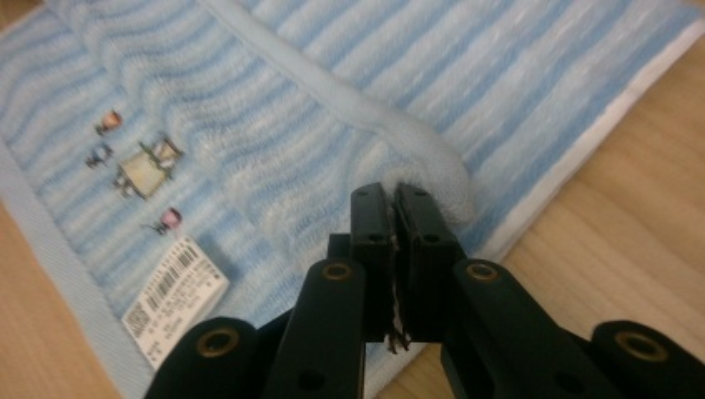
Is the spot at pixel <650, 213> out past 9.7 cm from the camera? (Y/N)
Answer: Y
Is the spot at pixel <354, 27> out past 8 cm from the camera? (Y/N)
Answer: Y
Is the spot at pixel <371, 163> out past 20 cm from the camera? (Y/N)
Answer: N
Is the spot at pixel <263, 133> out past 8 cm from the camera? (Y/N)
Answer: Y
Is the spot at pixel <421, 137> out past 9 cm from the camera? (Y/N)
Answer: Y
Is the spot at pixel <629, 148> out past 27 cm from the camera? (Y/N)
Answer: N
